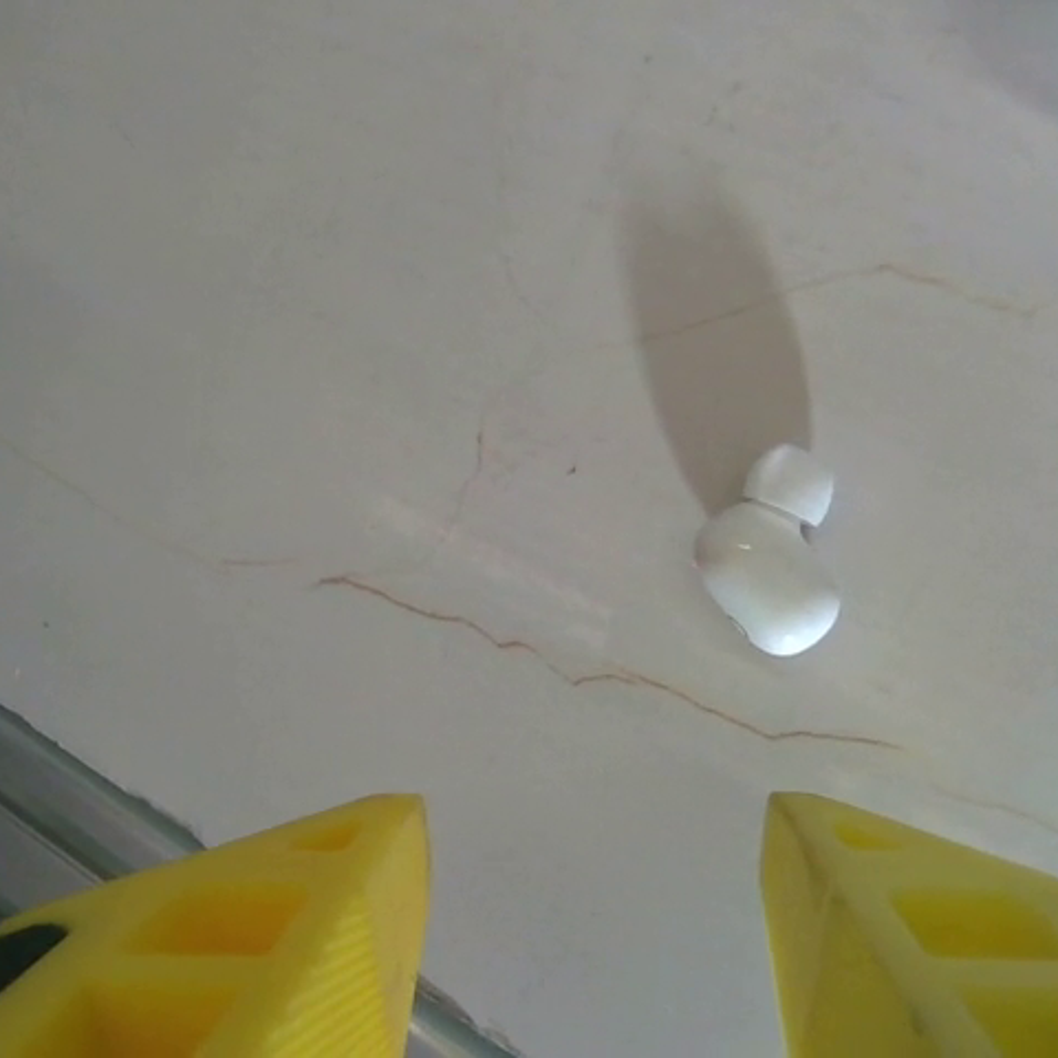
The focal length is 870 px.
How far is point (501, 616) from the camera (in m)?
0.140
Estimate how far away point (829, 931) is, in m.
0.071
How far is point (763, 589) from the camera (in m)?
0.111
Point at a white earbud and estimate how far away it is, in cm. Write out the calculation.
Location: (761, 574)
Opposite edges: (760, 460), (771, 654)
Size in the image = sqrt((771 - 760)**2 + (654 - 460)**2) = 194 px
Actual size ~ 2.6 cm
Depth = focal length * actual size / size in the image = 870 * 2.6 / 194 = 11.7 cm
